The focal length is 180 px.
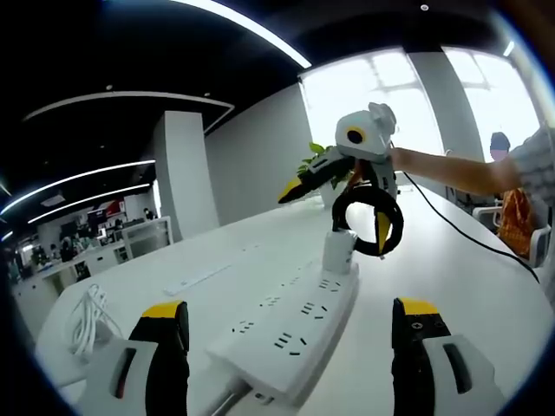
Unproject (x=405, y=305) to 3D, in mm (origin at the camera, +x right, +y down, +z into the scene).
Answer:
(68, 49, 80)

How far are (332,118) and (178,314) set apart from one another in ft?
8.738

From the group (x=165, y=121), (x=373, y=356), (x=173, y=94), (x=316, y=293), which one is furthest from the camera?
(x=165, y=121)

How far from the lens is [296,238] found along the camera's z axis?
1.709 ft

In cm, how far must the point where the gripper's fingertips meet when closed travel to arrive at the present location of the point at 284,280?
17.0

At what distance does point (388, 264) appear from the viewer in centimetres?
25.6

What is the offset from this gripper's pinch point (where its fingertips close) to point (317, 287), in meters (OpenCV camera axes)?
(0.037, 0.023, 0.064)

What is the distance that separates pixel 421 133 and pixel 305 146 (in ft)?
5.312

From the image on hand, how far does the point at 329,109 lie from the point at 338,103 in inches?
6.18

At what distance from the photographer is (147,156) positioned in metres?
3.163

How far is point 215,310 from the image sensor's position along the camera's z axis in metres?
0.222

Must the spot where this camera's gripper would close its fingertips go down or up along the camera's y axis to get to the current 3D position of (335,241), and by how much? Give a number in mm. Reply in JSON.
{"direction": "up", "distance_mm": 23}

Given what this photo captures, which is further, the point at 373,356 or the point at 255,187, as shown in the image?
the point at 255,187

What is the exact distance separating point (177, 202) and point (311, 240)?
2.501 metres

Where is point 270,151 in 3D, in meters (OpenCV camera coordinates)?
(-0.236, -1.055, 2.706)

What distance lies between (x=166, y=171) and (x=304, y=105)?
227.4cm

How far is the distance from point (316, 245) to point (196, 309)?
294mm

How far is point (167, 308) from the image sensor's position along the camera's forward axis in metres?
0.080

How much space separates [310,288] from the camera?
0.616 feet

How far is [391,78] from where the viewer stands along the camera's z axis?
1.586 metres

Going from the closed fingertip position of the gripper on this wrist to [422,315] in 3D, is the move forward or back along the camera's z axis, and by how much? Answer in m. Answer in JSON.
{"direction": "back", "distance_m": 0.059}

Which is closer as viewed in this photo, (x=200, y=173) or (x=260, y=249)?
(x=260, y=249)

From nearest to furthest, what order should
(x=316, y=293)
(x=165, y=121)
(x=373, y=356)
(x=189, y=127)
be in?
(x=373, y=356) < (x=316, y=293) < (x=165, y=121) < (x=189, y=127)

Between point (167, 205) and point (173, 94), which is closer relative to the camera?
point (173, 94)

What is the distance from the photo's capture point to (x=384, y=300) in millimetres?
179

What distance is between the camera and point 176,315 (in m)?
0.077

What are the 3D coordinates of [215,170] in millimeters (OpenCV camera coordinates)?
(-1418, -985, 3408)
